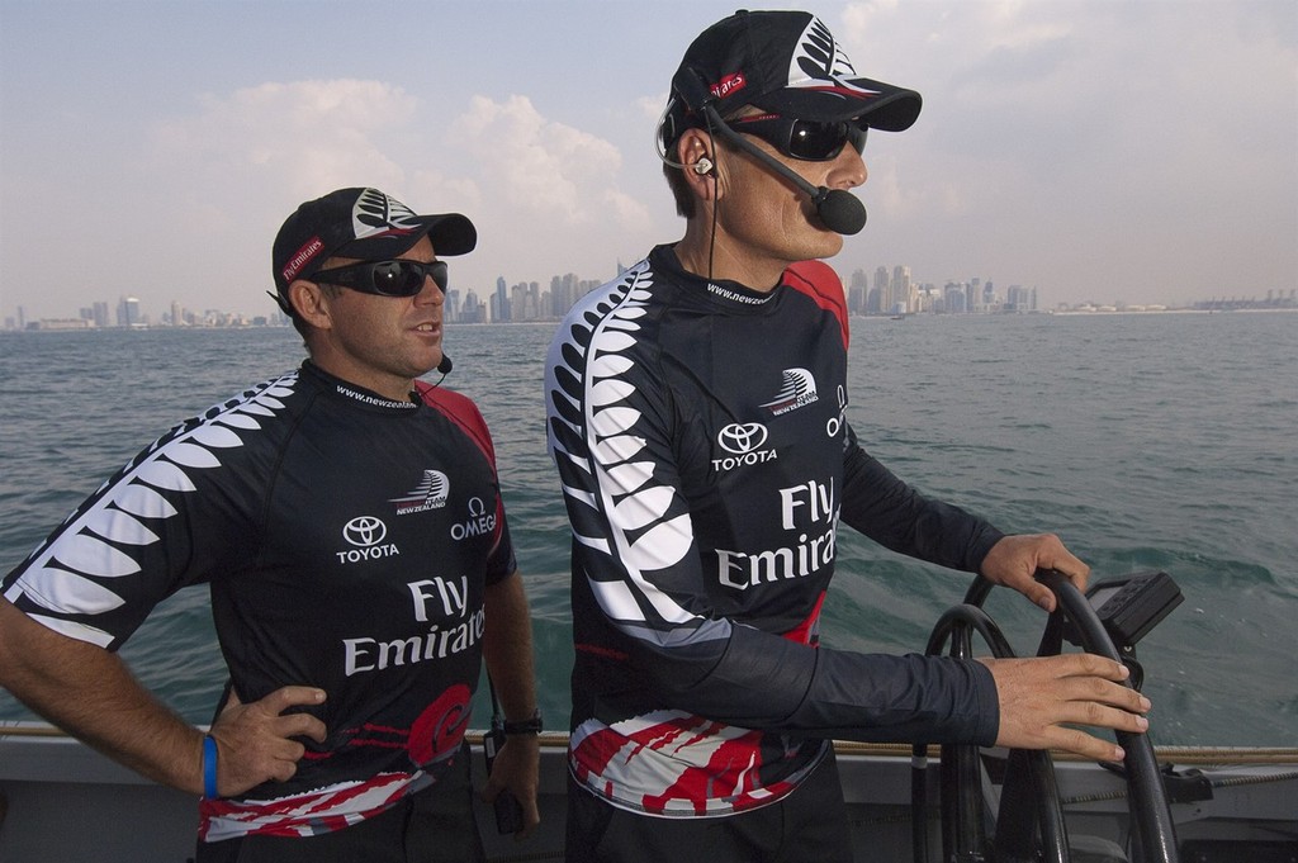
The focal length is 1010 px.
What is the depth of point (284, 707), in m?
1.314
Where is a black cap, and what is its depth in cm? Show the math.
Position in the image: (781, 75)
Edge pixels: (681, 62), (919, 96)
Size in the image = sqrt((919 - 681)^2 + (96 - 62)^2) = 240 px
Physical size: about 26.7 cm
Depth = focal length * physical size / size in the image = 1010 * 26.7 / 240 = 112.4 cm
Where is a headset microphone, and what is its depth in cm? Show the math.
Position in the image: (822, 198)
Edge pixels: (704, 110), (862, 227)
Size in the image = sqrt((862 - 704)^2 + (227 - 110)^2) = 197 px
Physical size: about 21.9 cm
Depth = focal length * physical size / size in the image = 1010 * 21.9 / 197 = 112.3 cm
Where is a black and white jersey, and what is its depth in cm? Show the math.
Position in the image: (728, 543)
Edge pixels: (666, 247), (771, 800)
Size in the image = sqrt((771 - 666)^2 + (800 - 247)^2) = 563 px
Physical size: about 65.4 cm
Depth = focal length * physical size / size in the image = 1010 * 65.4 / 563 = 117.3 cm
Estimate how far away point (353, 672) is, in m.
1.374
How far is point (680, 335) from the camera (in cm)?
116.9
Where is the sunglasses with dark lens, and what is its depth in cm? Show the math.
Position in the image: (804, 136)
Edge pixels: (732, 123), (865, 143)
Size in the image = sqrt((865 - 732)^2 + (143 - 123)^2) = 134 px
Physical size: about 15.0 cm
Depth = focal length * physical size / size in the image = 1010 * 15.0 / 134 = 113.1 cm
